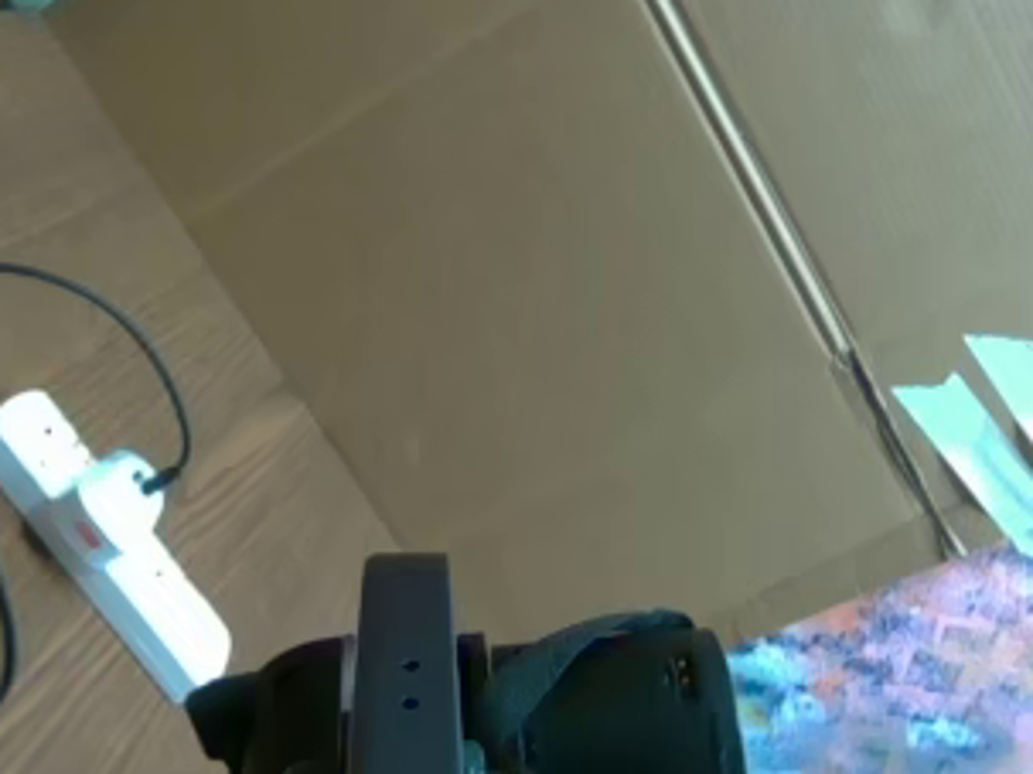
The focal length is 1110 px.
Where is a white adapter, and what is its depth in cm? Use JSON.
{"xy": [90, 509], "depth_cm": 61.4}
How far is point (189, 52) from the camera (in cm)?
93.2
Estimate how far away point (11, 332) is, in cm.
70.6
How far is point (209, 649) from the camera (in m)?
0.689
